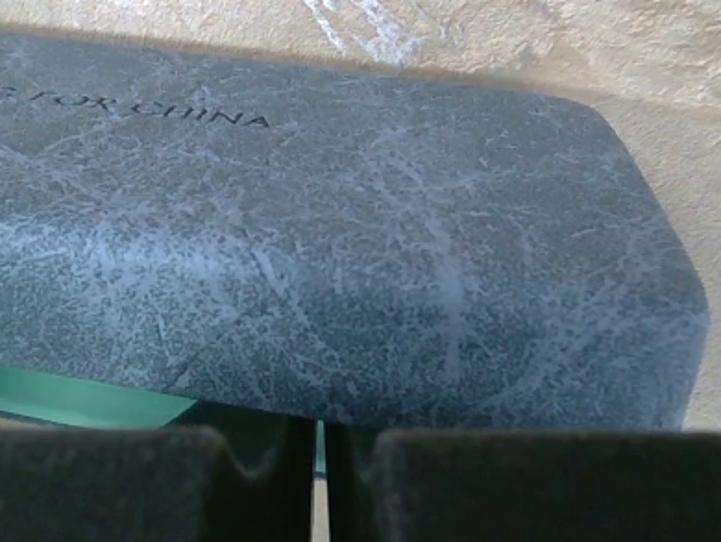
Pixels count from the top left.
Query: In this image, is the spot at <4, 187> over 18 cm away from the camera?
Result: no
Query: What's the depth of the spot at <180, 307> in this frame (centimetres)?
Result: 7.9
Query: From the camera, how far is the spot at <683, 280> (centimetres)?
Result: 8.2
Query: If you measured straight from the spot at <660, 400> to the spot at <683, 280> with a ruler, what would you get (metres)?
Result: 0.013
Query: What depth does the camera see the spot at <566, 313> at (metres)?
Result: 0.078
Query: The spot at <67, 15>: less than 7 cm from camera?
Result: no
